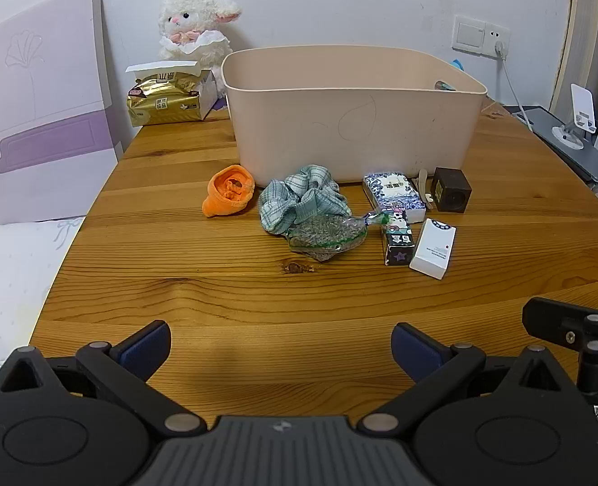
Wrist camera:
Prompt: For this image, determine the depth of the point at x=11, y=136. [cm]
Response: 57.1

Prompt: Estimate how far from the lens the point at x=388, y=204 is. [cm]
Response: 31.6

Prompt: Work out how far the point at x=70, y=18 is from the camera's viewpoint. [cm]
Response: 46.5

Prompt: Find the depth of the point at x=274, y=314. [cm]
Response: 25.5

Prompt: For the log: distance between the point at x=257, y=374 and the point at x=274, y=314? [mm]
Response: 52

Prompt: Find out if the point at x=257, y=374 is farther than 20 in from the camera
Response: No

